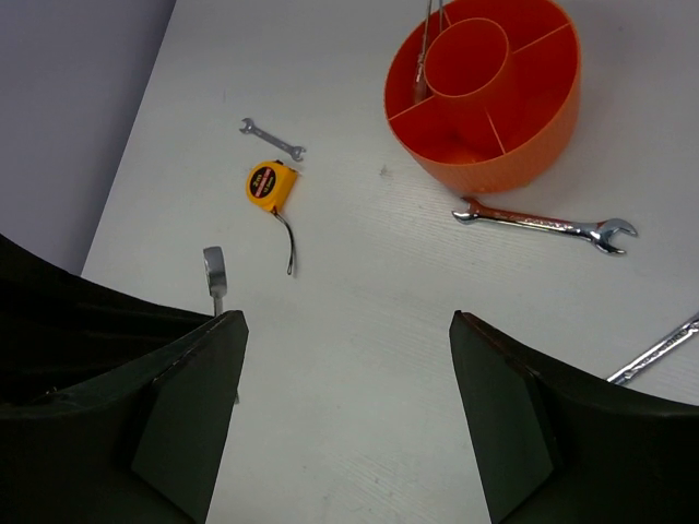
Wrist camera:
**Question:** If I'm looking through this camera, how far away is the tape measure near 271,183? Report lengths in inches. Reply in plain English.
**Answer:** From the lens, the tape measure near 271,183 is about 19.9 in away.

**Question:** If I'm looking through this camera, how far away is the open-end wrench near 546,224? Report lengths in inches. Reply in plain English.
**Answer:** From the lens, the open-end wrench near 546,224 is about 14.5 in away.

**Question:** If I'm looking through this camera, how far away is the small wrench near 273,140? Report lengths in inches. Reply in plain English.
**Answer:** From the lens, the small wrench near 273,140 is about 21.3 in away.

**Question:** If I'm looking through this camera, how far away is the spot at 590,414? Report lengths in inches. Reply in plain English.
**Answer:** From the lens, the spot at 590,414 is about 2.5 in away.

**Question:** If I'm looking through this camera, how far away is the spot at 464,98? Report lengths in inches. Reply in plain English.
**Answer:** From the lens, the spot at 464,98 is about 12.0 in away.

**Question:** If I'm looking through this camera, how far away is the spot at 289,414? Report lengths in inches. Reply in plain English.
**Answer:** From the lens, the spot at 289,414 is about 18.0 in away.

